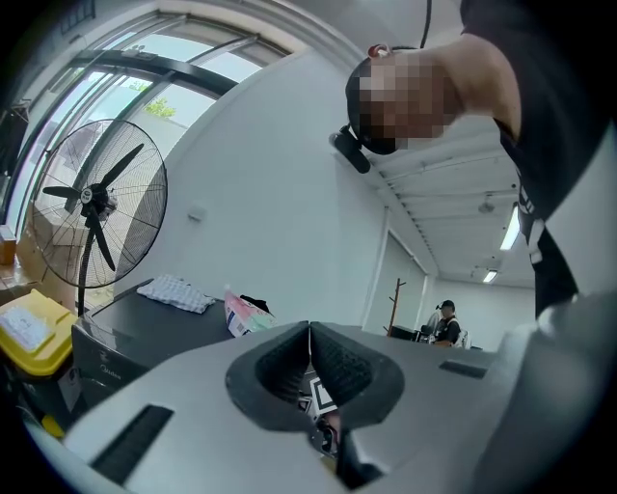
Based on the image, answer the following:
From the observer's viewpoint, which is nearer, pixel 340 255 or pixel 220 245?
pixel 220 245

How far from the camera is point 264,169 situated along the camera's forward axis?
3.751ft

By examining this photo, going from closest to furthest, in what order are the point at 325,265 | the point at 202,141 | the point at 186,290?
the point at 186,290, the point at 202,141, the point at 325,265

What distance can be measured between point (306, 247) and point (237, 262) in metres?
0.621

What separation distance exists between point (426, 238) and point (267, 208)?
4.036 m

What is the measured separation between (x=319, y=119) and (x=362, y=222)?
144.7 cm

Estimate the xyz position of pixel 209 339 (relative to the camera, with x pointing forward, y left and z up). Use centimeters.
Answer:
(30.9, 26.9, -25.0)

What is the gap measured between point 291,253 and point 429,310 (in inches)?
249.75

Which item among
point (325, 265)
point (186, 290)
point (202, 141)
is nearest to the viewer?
point (186, 290)

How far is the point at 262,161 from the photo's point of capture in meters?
1.131

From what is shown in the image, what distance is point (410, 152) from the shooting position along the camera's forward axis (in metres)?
1.489

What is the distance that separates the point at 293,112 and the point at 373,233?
1850mm

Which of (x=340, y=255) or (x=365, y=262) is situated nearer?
(x=340, y=255)

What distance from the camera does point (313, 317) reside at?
4.597ft

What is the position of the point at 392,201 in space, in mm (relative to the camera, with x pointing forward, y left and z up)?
(2274, -1457, 801)

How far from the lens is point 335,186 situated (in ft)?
5.175

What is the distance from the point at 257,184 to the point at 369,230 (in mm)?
1532

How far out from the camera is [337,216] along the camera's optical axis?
62.79 inches

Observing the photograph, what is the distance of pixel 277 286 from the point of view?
120.4 centimetres

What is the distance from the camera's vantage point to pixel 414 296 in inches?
134.85

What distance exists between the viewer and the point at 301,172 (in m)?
1.341

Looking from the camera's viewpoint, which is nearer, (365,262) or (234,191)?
(234,191)

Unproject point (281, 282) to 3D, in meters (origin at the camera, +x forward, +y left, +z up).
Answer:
(1.228, 0.236, -0.306)
